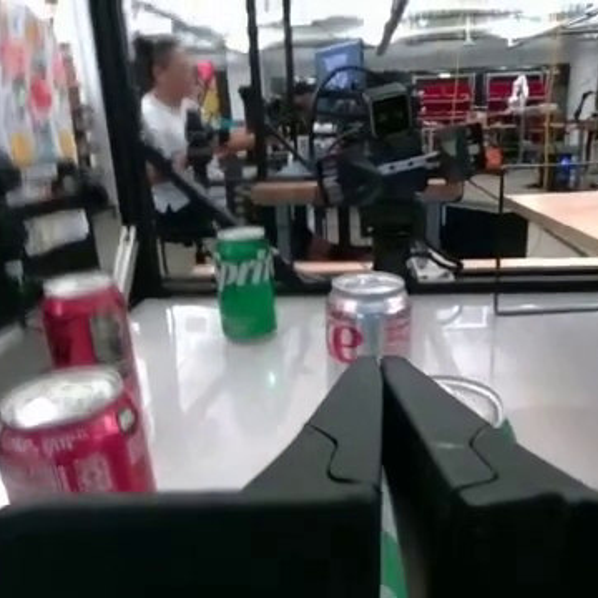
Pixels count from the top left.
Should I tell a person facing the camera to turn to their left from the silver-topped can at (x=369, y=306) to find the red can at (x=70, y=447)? no
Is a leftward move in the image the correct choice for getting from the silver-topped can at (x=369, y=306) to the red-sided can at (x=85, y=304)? yes
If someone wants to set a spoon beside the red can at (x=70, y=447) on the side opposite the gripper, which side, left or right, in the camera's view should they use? left
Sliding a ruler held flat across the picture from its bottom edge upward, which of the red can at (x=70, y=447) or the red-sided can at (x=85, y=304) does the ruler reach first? the red can
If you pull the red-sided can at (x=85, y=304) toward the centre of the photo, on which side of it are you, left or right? right
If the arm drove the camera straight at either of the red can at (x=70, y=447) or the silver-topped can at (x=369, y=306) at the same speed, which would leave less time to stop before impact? the red can
